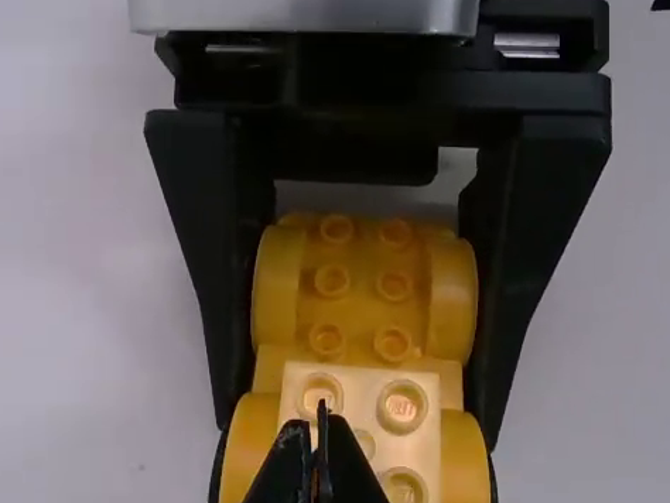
Query: Roughly how far is pixel (x=477, y=184) from pixel (x=665, y=365) in the actual scene? Report lengths in centimeters. Just the number.
Result: 7.8
Query: Depth reading at pixel (x=324, y=284)? Report lengths in centimeters. Just the number.
Result: 13.9
Query: Next: pixel (x=665, y=365) or pixel (x=529, y=269), which is closer to the camera?
Result: pixel (x=529, y=269)
Query: Calculate the distance from pixel (x=324, y=284) to pixel (x=607, y=21). Report lengths in centimeters. Just the number.
Result: 8.6
Query: distance camera pixel (x=607, y=21)
Report lengths in centimeters. Just the number.
Result: 12.0
Query: Is pixel (x=477, y=184) in front of pixel (x=197, y=180), as seen from the camera?
Result: no
